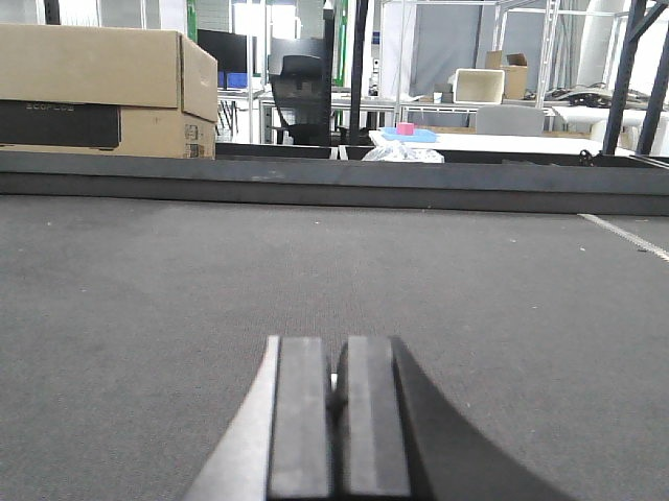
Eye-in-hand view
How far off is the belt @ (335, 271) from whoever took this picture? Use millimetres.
636 mm.
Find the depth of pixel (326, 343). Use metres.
0.468 m.
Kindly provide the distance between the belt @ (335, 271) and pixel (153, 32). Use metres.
0.563 m.
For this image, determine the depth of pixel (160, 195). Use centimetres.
94.8 cm.
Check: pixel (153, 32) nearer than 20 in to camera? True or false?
False.
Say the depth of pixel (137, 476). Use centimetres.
31.0 cm.
